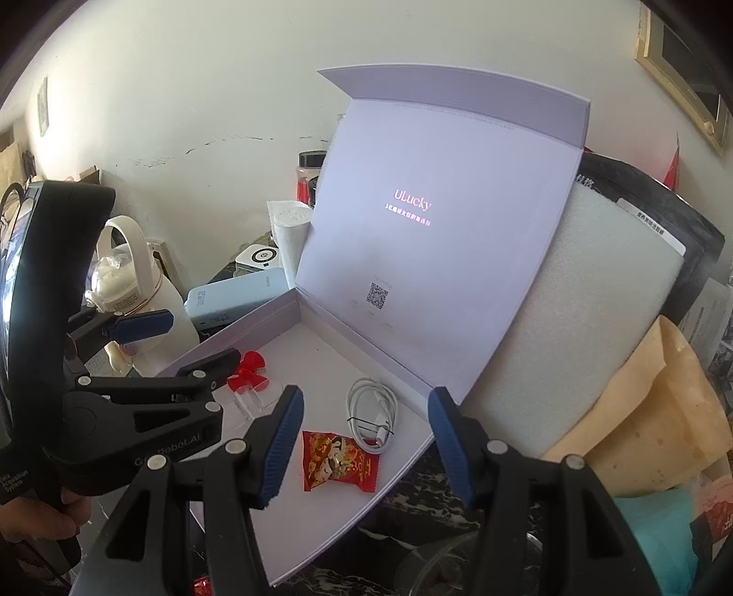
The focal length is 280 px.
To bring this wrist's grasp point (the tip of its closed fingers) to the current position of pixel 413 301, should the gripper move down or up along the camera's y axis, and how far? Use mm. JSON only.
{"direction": "up", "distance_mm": 49}

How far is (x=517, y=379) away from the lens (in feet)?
0.66

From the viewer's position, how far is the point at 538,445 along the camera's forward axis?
0.21 meters

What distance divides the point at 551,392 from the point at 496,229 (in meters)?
0.14

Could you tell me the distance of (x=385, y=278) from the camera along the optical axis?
0.798 feet

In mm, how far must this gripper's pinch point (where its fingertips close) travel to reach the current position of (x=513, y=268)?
132

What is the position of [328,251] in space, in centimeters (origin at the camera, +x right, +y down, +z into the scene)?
(-3.8, -6.8, 28.1)

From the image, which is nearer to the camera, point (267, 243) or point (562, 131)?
point (562, 131)

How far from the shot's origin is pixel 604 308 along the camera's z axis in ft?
0.48

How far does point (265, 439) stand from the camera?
78 millimetres

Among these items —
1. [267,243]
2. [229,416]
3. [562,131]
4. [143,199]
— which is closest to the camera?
[562,131]

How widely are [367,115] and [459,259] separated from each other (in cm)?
16.7

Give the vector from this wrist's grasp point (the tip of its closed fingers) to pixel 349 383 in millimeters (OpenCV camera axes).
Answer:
(-18, 35, 169)

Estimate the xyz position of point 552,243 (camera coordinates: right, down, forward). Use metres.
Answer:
(0.127, -0.051, 0.156)

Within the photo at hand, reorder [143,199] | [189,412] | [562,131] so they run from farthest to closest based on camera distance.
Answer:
[143,199] > [562,131] > [189,412]

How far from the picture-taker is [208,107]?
0.38 meters

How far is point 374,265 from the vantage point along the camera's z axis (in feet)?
0.81

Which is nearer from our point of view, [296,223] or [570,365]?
[570,365]

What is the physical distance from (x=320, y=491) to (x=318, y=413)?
81 mm

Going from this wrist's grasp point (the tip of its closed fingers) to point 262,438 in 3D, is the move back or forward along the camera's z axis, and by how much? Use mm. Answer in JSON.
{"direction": "back", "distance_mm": 51}

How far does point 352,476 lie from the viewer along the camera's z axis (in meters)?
0.21

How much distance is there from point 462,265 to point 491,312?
0.135 ft

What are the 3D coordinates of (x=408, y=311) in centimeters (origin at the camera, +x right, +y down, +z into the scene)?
(3.7, -0.6, 23.5)

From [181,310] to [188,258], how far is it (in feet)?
1.85

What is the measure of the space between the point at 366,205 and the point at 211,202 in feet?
1.59

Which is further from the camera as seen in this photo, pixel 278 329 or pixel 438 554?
pixel 278 329

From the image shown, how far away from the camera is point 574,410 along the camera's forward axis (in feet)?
0.59
